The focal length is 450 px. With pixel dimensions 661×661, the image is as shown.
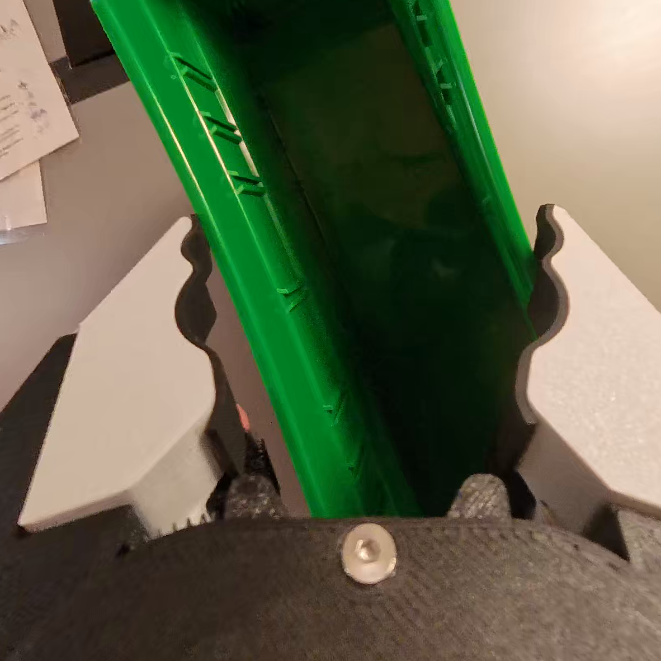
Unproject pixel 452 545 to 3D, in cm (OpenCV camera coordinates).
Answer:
(1.4, 2.3, 5.5)

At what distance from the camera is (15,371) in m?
0.482

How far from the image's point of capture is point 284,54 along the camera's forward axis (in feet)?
0.693

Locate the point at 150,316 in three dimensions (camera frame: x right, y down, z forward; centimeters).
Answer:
(-3.5, -0.4, 9.3)

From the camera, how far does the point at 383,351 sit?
237mm

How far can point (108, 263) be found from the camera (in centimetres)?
43.7

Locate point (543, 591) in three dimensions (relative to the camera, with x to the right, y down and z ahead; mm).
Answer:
(23, 27, 51)

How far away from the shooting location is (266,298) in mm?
157

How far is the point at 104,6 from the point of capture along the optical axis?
0.131 m

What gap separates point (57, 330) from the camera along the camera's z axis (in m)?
0.462

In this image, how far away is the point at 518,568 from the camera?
0.053 meters

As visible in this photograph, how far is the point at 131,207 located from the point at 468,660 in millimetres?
447

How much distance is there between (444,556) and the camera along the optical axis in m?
0.055
